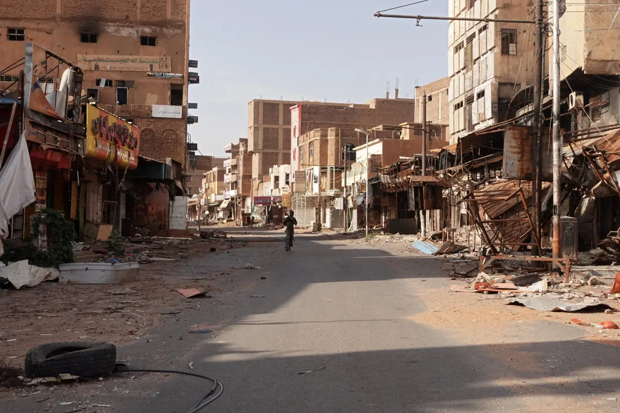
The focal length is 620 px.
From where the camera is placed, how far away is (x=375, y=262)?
2205 cm

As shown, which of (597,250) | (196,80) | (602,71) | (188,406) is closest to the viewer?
(188,406)

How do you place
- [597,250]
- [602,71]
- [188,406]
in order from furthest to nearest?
[602,71], [597,250], [188,406]

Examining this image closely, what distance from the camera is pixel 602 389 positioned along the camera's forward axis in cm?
539

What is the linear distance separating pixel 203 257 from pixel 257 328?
15.6 m

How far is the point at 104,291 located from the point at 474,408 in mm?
9537

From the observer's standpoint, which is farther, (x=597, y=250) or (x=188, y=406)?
(x=597, y=250)

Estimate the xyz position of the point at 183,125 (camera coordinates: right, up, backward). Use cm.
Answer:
(-920, 590, -4484)

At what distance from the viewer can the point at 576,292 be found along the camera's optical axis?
12.5 metres

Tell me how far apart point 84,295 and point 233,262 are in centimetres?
941

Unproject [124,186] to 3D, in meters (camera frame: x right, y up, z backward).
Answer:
(-9.38, 1.03, -31.06)

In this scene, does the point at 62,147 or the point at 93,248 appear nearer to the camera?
the point at 62,147

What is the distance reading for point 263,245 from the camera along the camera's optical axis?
3412cm

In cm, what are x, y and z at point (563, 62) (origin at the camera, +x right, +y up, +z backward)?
(1113, 633, -2698)

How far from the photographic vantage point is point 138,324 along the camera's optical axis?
352 inches

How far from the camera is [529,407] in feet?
16.0

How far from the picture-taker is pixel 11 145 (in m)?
15.8

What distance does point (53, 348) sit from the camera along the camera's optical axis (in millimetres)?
6078

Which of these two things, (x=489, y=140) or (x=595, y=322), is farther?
(x=489, y=140)

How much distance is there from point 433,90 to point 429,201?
4335 centimetres

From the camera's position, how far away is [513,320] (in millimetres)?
9250

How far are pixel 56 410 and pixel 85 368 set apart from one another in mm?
940

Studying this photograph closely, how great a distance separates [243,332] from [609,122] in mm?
21348
